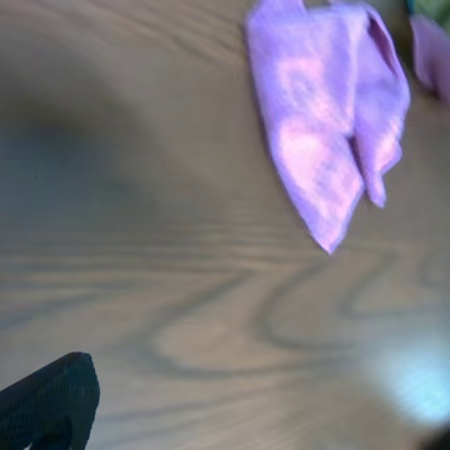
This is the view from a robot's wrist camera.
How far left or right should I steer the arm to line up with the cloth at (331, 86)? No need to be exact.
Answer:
5 centimetres right.
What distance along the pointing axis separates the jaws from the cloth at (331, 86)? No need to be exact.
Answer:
Around 34 centimetres.
